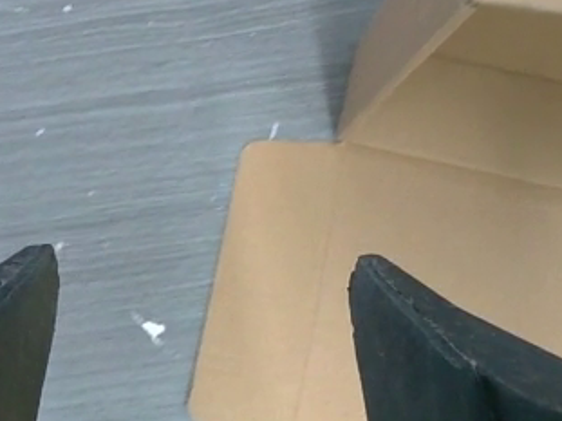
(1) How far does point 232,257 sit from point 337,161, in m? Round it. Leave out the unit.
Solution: 0.08
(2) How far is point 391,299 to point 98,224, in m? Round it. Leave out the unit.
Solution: 0.30
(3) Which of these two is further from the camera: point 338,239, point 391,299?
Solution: point 338,239
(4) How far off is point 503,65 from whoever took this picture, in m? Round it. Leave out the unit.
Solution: 0.41
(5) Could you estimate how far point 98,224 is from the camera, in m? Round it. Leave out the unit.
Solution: 0.39
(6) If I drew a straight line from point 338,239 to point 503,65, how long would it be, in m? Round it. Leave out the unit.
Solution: 0.14
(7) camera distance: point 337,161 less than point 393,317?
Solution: nope
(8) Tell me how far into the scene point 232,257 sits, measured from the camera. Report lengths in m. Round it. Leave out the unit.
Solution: 0.40
